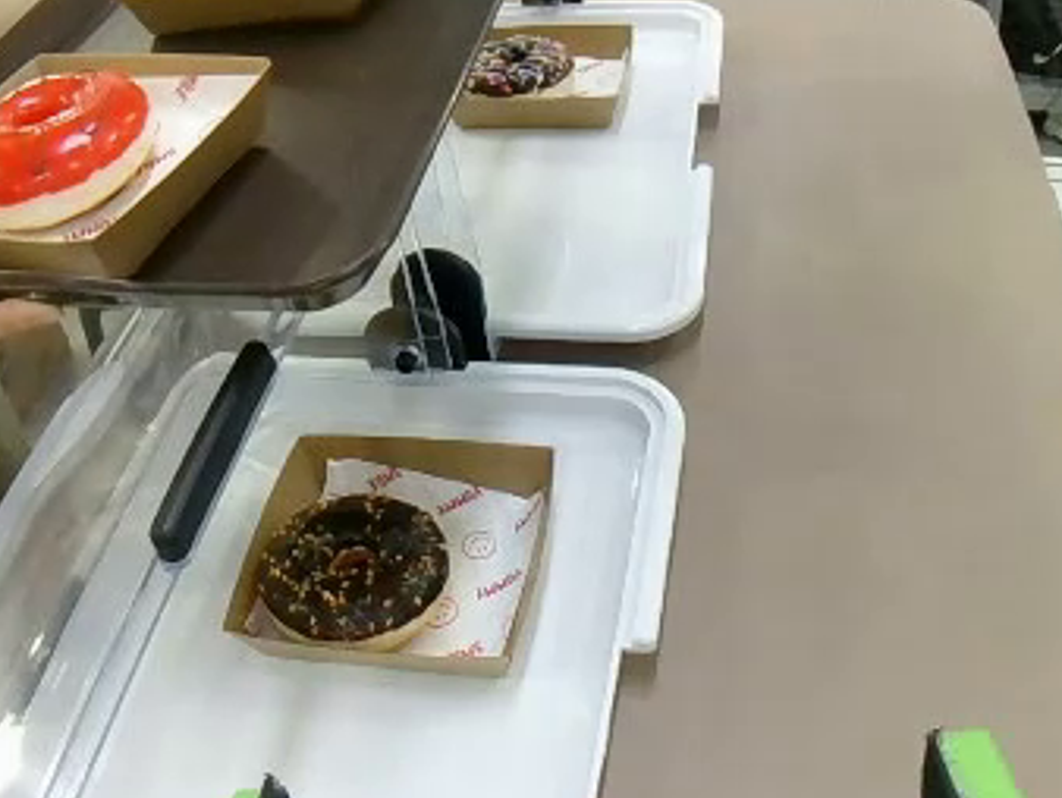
Query: If the chocolate donut at pixel [356, 576] were stacked directly on top of the red donut at pixel [54, 152], which way would the chocolate donut at pixel [356, 576] have to shift sideways in the image: right or left?
Result: left
Query: Suppose a toy car drives from the chocolate donut at pixel [356, 576] straight to the photo's left side. Does it have to cross the middle of the photo?
Result: no
